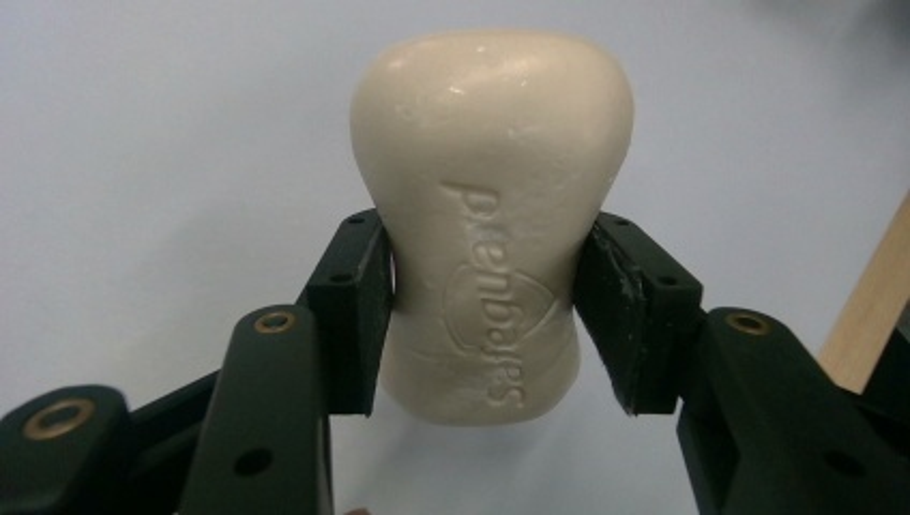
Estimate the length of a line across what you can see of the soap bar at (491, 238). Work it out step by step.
Physical span ≈ 8.1 cm
Edge pixels: (491, 31), (491, 423)
Apparent span = 423 - 31 = 392 px
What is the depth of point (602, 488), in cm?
15.4
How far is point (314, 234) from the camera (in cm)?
17.0
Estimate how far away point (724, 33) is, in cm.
22.7
